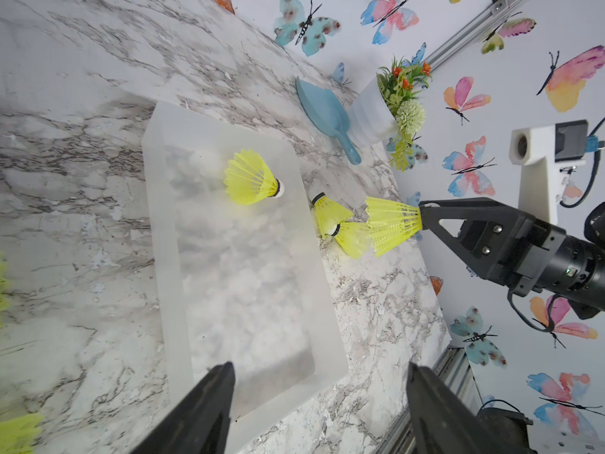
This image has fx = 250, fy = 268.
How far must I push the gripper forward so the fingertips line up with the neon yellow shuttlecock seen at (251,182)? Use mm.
Looks like 237 mm.
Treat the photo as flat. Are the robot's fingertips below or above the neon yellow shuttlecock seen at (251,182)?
The robot's fingertips appear below the neon yellow shuttlecock seen at (251,182) in the photo.
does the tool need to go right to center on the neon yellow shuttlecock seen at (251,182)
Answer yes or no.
no
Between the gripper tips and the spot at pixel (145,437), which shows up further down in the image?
The spot at pixel (145,437) is further down in the image.
